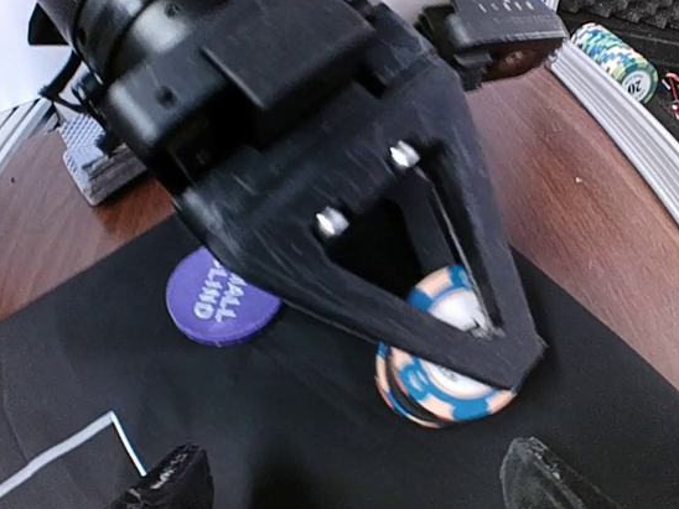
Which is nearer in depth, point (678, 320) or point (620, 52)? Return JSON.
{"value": "point (678, 320)"}
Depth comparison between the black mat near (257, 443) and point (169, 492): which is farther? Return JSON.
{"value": "black mat near (257, 443)"}
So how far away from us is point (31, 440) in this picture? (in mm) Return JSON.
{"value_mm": 116}
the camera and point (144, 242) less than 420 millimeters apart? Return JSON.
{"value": true}
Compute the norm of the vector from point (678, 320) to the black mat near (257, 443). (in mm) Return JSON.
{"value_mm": 171}
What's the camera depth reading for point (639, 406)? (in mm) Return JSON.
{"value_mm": 111}
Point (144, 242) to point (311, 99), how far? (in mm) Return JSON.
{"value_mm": 132}
